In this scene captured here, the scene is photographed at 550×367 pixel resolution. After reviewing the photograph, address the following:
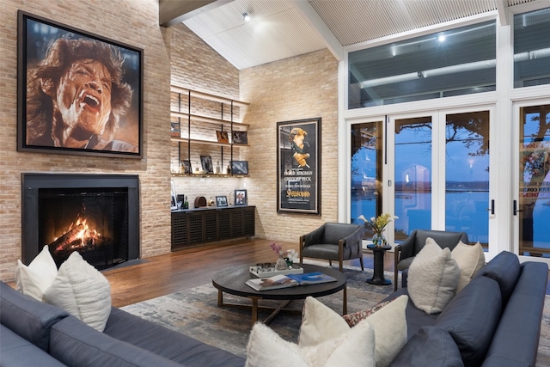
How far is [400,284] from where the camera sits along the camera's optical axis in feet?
16.4

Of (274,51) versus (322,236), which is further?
(274,51)

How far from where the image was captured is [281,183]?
855cm

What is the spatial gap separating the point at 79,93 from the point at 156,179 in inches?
73.4

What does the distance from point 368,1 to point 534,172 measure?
3839mm

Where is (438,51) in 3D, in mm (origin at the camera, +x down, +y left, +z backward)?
(-2300, -2864, -6645)

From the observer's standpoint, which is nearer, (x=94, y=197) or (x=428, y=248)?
(x=428, y=248)

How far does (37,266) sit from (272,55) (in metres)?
7.26

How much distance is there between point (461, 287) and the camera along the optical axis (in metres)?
2.73

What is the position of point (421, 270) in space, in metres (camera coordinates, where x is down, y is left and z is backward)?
(0.61, -1.03, -2.68)

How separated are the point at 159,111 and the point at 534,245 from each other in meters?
6.53

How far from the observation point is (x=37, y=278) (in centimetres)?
212

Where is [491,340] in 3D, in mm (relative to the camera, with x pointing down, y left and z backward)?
(630, -870, -1522)

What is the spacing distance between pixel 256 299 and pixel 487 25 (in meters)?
5.83

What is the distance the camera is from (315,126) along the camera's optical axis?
7.95 m

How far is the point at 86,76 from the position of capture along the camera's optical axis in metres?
5.77

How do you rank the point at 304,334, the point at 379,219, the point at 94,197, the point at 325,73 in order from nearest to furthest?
the point at 304,334
the point at 379,219
the point at 94,197
the point at 325,73

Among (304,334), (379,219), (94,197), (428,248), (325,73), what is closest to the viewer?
(304,334)

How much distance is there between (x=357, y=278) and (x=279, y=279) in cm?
208

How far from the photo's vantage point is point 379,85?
7.26 meters

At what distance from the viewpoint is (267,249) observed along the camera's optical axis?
24.6ft

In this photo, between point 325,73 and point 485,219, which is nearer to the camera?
point 485,219

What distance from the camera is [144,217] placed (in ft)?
21.6
